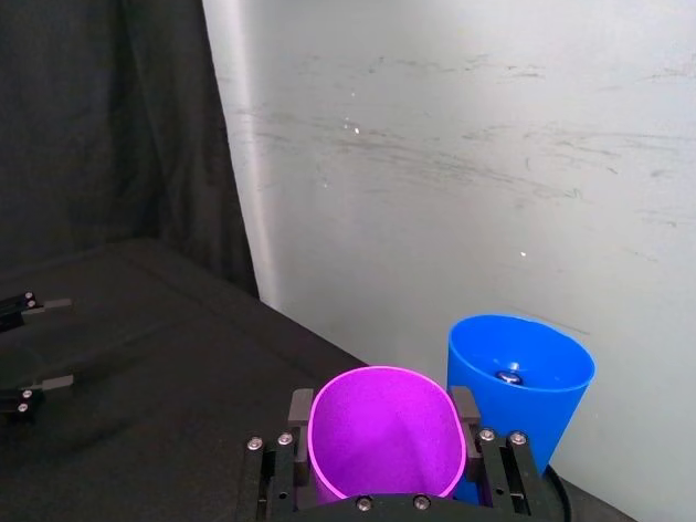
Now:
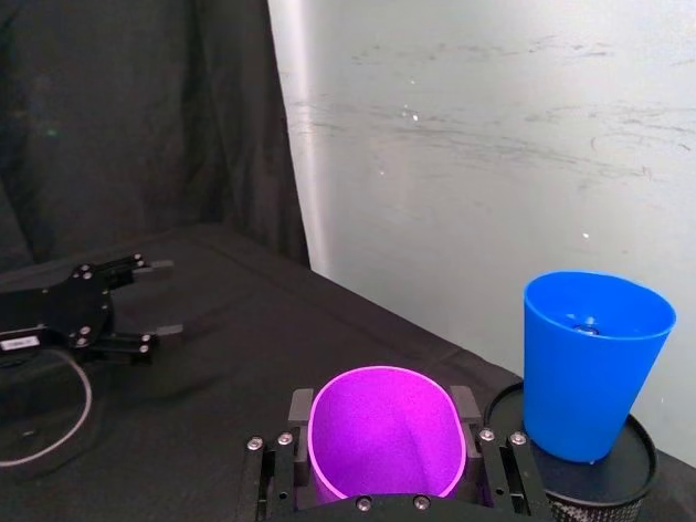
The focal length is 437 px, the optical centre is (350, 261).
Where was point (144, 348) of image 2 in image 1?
[23, 407]
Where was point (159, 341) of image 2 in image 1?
[45, 396]
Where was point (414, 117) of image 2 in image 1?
[356, 130]
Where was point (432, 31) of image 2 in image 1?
[371, 44]
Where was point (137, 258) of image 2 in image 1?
[28, 297]
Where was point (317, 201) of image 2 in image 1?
[262, 212]
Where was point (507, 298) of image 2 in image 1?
[450, 314]
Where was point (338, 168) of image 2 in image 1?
[282, 179]
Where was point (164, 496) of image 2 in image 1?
out of view
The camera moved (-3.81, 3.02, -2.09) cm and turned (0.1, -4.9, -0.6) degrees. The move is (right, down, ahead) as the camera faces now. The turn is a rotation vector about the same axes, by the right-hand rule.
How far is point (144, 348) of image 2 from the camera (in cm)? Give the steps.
In image 1: (23, 407)
Lens distortion: small
Corrected for the turn = (23, 407) rotated by (-0.1, 4.9, 0.6) degrees = (76, 396)
Shift in x = 76 - 144 = -68 px
Pixels from centre = 76 - 350 = -274 px
Depth = (focal length × move right - pixels from centre × move ahead) / shift = (437 × (-3.81) - (-274) × (-2.09)) / (-68) = (-1664.97 - 572.66) / (-68) = -2237.63 / (-68) = 32.9 cm
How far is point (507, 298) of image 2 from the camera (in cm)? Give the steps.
In image 1: (450, 314)
Lens distortion: small
Corrected for the turn = (450, 314) rotated by (-0.1, 4.9, 0.6) degrees = (490, 317)
Shift in y = 317 - 298 = 19 px
Pixels from centre = 317 - 261 = 56 px
Depth = (focal length × move down - pixels from centre × move ahead) / shift = (437 × 3.02 - 56 × (-2.09)) / 19 = (1319.74 - (-117.04)) / 19 = 1436.78 / 19 = 75.6 cm
